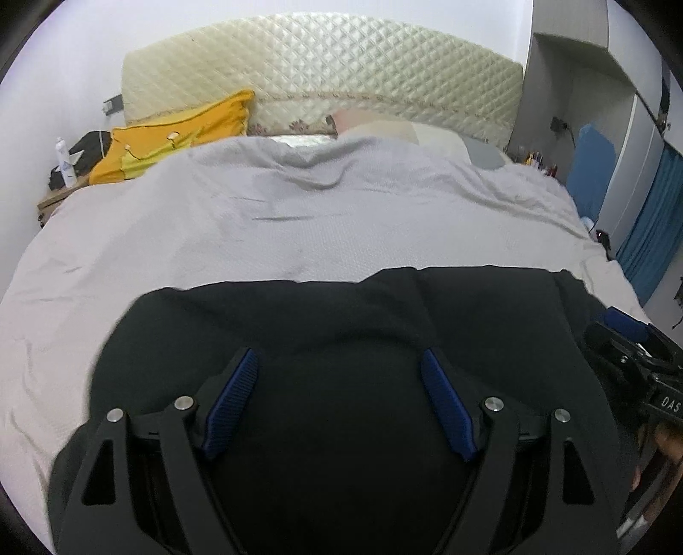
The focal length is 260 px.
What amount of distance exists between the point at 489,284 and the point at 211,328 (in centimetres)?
16.8

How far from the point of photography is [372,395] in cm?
10.2

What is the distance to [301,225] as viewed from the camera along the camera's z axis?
40.4 centimetres

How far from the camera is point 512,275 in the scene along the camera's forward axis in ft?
0.51

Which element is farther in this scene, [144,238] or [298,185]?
[298,185]

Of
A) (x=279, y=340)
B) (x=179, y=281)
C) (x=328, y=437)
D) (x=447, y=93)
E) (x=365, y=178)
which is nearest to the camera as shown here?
(x=328, y=437)

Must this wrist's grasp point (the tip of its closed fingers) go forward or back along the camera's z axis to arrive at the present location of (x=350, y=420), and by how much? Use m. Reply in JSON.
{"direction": "back", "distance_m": 0.037}

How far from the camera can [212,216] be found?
1.213ft

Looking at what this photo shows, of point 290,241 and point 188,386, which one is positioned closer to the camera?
point 188,386

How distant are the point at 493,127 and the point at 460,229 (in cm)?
81.5

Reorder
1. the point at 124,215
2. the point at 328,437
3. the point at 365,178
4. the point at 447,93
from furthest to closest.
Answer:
the point at 447,93 > the point at 365,178 > the point at 124,215 > the point at 328,437

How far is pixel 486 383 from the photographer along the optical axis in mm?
111

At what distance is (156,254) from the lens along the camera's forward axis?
31.5 centimetres

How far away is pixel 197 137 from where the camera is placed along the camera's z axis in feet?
1.90

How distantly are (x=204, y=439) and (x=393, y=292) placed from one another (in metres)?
0.11

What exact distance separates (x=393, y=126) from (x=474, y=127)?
48.4 cm

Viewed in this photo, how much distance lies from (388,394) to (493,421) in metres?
0.05

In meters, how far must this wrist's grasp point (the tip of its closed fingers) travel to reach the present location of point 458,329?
0.07

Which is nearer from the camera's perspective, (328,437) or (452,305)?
(328,437)

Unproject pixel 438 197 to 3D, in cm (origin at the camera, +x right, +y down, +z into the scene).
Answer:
(20.5, -17.3, 49.5)

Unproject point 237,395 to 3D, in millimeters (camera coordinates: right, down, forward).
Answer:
(-39, 44, 90)

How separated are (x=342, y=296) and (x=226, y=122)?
76.6 centimetres

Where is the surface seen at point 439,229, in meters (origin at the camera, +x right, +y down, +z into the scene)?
(0.177, -0.093, 0.432)

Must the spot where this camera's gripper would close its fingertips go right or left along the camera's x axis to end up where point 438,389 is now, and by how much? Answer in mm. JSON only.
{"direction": "right", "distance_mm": 40}

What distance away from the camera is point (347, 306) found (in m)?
0.14

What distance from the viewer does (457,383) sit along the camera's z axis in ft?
0.28

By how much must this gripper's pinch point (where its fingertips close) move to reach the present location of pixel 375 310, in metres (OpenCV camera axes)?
(0.019, -0.020, 0.003)
